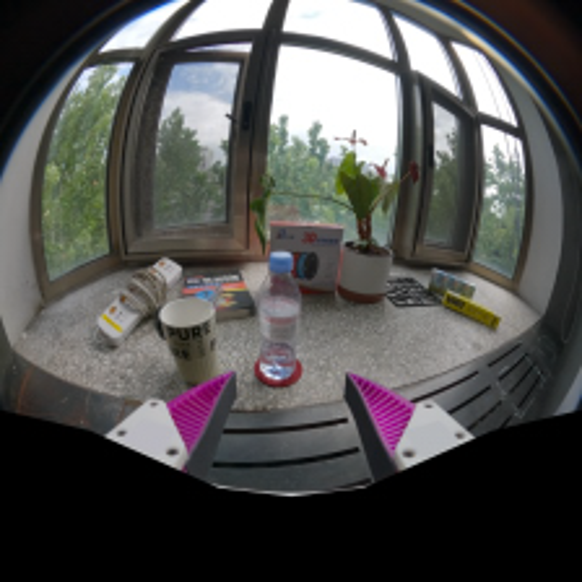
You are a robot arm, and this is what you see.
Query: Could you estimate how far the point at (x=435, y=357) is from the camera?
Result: 43.5 centimeters
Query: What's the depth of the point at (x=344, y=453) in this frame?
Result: 25.4 centimeters
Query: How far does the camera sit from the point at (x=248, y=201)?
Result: 77.4 centimeters
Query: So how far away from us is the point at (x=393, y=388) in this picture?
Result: 36.2 centimeters
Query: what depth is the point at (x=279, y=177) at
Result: 85.8 centimeters
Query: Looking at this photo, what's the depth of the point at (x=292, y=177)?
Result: 86.7 centimeters
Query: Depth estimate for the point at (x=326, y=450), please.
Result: 25.3 centimeters
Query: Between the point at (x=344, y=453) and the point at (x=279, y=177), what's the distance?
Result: 93.0 centimeters
